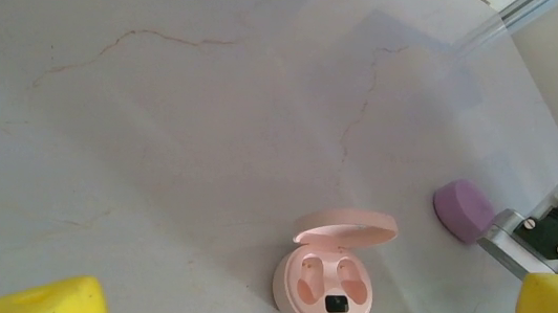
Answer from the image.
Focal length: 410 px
The separation between the fingertips and the pink charging case at pixel (322, 289) measures 12.0 centimetres.
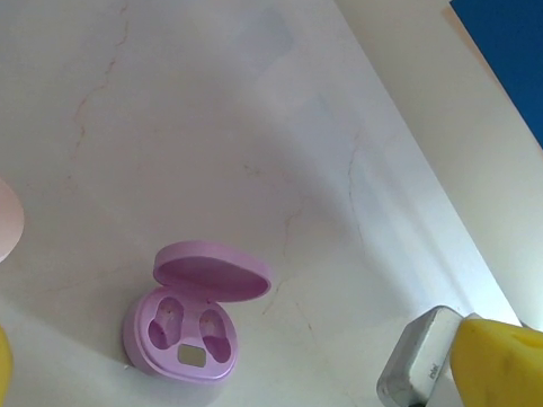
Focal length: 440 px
The separation between the fingertips and the lid at pixel (211, 270) measures 10.3 centimetres.
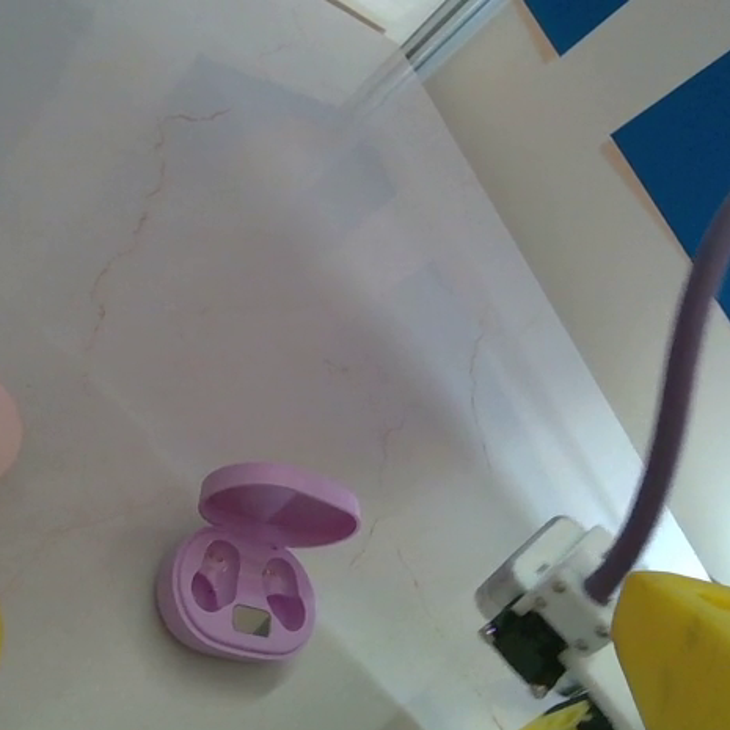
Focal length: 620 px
The separation between the fingertips and the light purple oval charging case at pixel (236, 595) measures 11.7 centimetres.
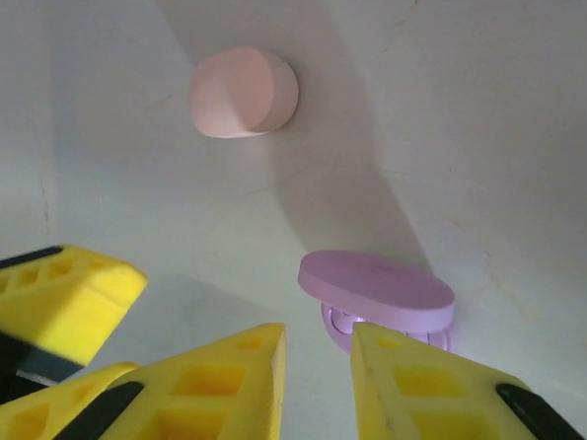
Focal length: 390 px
The separation between the fingertips and the light purple charging case at pixel (358, 286) measures 4.1 centimetres.
